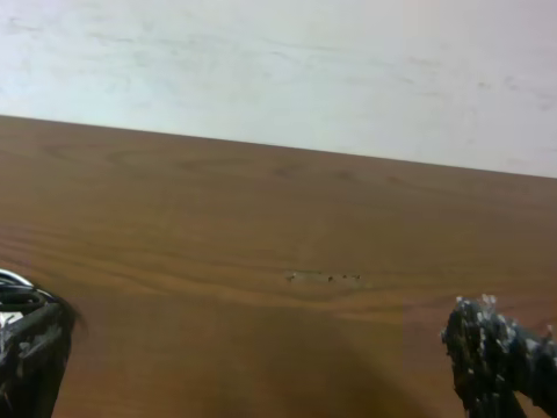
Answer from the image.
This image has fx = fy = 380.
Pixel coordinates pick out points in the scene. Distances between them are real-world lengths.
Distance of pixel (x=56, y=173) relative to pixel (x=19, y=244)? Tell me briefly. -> About 14.7 centimetres, straight-line.
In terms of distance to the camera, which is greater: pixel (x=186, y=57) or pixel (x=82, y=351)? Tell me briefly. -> That's pixel (x=186, y=57).
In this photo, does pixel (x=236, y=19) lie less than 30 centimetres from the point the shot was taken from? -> No.
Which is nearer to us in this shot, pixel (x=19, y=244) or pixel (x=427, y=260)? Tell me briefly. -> That's pixel (x=19, y=244).
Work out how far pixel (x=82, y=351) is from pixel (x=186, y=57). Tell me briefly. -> I'd say 43.5 centimetres.
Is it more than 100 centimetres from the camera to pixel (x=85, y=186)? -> No.
